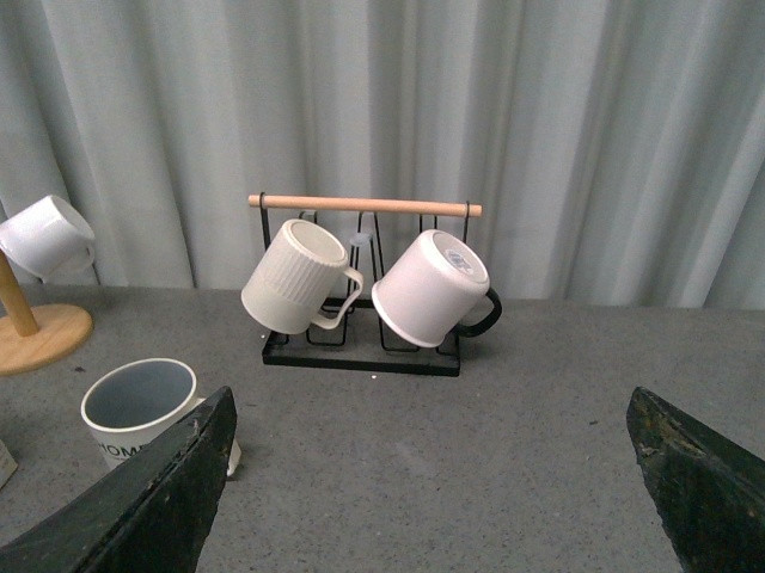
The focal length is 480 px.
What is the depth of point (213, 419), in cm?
8.6
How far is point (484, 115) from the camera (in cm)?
59.1
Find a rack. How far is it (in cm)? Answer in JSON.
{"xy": [373, 349], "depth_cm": 57.3}
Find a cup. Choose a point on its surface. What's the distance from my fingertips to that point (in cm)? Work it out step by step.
Where the fingertips would meet: at (420, 399), depth ≈ 10.0 cm
Cup: at (293, 279), depth ≈ 46.5 cm
Forward = object depth - fingertip depth = 46.5 - 10.0 = 36.5 cm
Right of the fingertips ≈ -9.6 cm
Down from the fingertips ≈ -3.5 cm
Straight-line distance = sqrt(forward^2 + right^2 + down^2) = sqrt(36.5^2 + (-9.6)^2 + (-3.5)^2) = 37.9 cm
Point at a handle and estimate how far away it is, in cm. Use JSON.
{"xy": [466, 331], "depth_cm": 51.8}
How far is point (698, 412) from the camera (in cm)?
49.1
